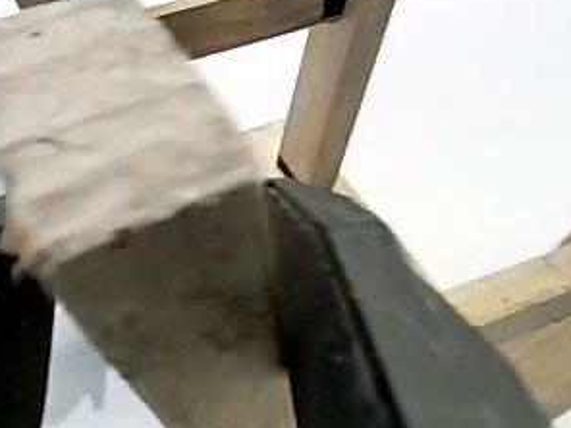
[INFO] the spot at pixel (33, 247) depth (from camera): 0.058 meters
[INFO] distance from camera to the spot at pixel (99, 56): 0.076 meters
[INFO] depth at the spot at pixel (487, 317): 0.130 meters
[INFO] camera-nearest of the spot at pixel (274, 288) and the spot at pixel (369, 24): the spot at pixel (274, 288)
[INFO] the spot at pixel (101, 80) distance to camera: 0.073 meters
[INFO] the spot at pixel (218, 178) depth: 0.064 meters
